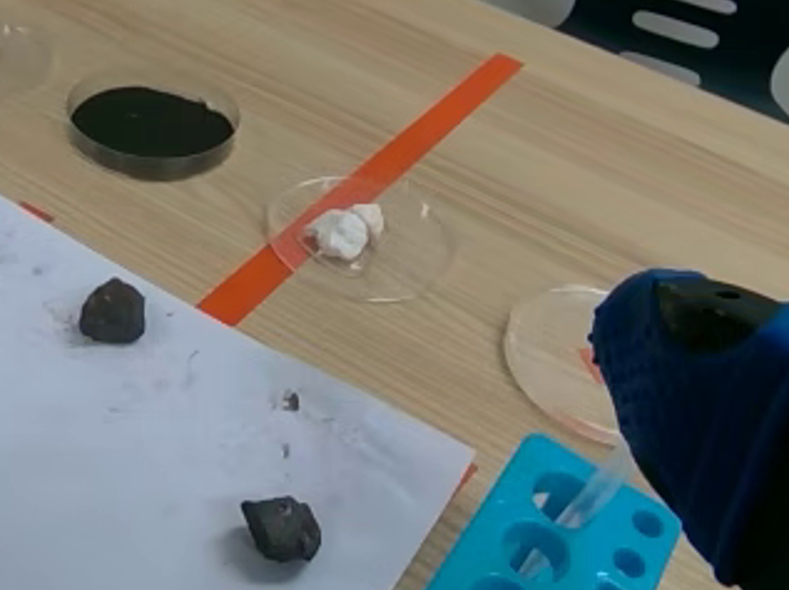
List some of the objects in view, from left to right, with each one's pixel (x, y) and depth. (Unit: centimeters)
1. black rock: [113, 312]; 39.0 cm
2. clear petri dish: [140, 123]; 50.6 cm
3. dish of black powder: [148, 123]; 50.7 cm
4. orange tape strip: [275, 262]; 44.8 cm
5. black rock: [287, 529]; 32.4 cm
6. white rock: [337, 235]; 45.1 cm
7. clear petri dish: [416, 247]; 47.1 cm
8. clear petri dish: [546, 344]; 43.2 cm

